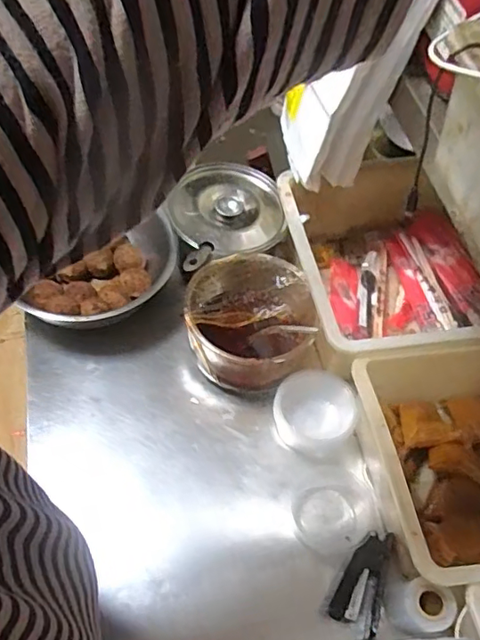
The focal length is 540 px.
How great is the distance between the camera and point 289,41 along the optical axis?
21.4 cm

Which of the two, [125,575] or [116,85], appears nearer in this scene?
[116,85]

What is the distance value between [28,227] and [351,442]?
582 mm

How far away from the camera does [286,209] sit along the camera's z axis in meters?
0.80

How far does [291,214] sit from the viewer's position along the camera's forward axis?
796 mm

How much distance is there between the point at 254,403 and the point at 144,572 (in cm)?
26.9

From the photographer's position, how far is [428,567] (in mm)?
511

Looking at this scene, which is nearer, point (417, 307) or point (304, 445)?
point (304, 445)

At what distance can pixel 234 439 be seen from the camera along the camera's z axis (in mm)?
704

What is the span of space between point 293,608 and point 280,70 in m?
0.56

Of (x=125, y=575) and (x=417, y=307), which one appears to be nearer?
(x=125, y=575)

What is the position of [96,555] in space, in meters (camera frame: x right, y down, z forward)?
(-0.171, 0.282, 0.592)

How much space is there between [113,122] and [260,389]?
0.57 metres

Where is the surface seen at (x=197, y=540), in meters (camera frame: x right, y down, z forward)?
(-0.051, 0.269, 0.613)

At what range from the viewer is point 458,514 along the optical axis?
0.64m

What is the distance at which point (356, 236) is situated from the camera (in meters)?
0.92

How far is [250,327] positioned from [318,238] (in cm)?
23.8

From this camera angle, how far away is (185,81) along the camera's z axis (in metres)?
0.20

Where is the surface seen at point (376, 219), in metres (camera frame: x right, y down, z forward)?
(0.212, -0.148, 0.902)

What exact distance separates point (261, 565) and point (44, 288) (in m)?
0.47

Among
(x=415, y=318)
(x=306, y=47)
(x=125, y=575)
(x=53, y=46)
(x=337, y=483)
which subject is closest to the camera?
(x=53, y=46)

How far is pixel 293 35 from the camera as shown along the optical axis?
212 mm

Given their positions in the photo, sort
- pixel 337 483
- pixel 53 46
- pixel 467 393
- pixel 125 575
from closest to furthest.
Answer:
pixel 53 46, pixel 125 575, pixel 337 483, pixel 467 393
